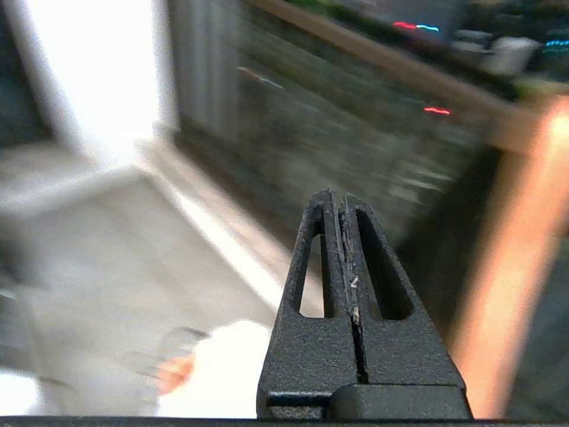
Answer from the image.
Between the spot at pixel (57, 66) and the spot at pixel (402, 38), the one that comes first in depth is the spot at pixel (402, 38).
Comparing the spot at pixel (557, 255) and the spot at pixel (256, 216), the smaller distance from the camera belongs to the spot at pixel (557, 255).
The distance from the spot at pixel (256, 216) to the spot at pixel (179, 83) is sixty-seven centimetres.
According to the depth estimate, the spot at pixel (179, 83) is one hundred sixty-seven centimetres from the camera.
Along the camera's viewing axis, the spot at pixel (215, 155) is one hundred sixty-eight centimetres out.
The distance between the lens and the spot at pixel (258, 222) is one hundred fifty-three centimetres.
